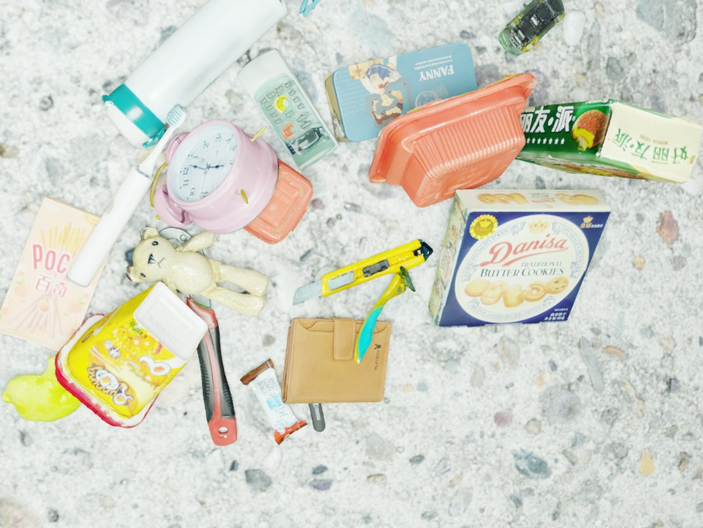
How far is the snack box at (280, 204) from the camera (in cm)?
82.7
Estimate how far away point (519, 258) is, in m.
0.865
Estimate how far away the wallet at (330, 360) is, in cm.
89.1
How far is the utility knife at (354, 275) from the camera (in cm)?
89.9
